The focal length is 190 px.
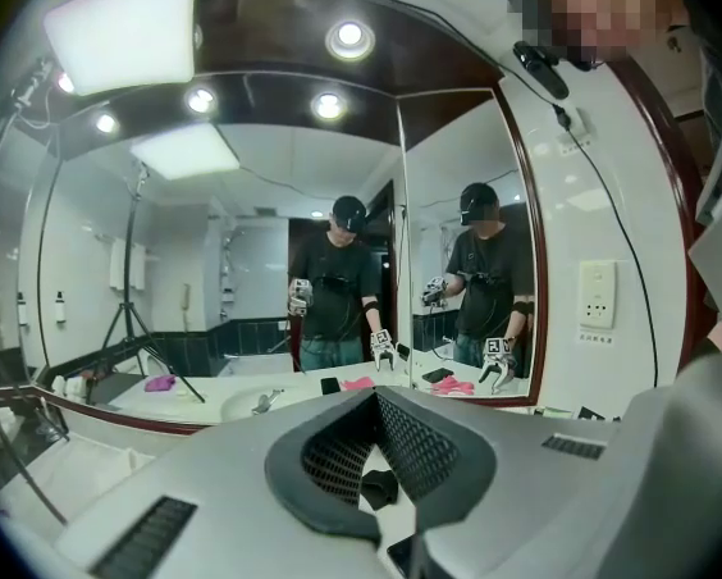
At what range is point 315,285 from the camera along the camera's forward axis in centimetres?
105.2

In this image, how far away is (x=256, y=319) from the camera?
87.56 inches

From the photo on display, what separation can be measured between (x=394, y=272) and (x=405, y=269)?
11.6cm

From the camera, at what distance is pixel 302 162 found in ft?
3.94

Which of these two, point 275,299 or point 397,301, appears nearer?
point 397,301

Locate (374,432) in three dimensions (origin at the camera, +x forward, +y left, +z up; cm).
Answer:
(9.8, -0.7, -8.4)

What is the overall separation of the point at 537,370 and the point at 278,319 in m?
2.47

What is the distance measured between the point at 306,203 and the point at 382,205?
96.2cm

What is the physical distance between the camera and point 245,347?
220.0 centimetres

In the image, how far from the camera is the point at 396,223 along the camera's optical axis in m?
1.14

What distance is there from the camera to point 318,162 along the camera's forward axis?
3.971 feet

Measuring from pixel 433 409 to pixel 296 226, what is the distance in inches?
70.84

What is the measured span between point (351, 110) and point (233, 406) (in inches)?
50.10

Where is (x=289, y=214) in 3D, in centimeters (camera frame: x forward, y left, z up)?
(210.2, 83.2, 87.0)

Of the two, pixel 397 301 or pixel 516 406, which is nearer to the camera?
pixel 516 406

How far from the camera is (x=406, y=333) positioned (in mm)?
1090

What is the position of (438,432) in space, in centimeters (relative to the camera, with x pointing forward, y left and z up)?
(6.0, -2.9, -5.4)

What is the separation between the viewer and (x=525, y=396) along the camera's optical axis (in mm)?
401

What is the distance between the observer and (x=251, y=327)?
222.3 cm

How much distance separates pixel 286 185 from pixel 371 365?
155.8cm

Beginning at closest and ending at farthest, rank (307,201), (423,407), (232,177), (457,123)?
(423,407) → (457,123) → (232,177) → (307,201)

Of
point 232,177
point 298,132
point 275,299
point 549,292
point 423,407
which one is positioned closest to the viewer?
point 423,407

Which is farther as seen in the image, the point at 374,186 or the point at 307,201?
the point at 307,201
